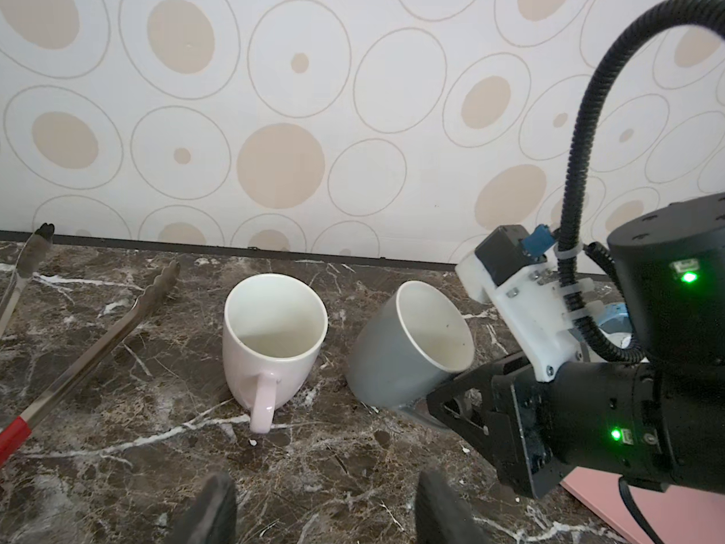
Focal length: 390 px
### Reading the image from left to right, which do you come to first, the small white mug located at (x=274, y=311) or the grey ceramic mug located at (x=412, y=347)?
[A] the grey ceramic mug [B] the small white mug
B

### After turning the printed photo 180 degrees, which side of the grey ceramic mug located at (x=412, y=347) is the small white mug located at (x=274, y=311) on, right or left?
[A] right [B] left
A

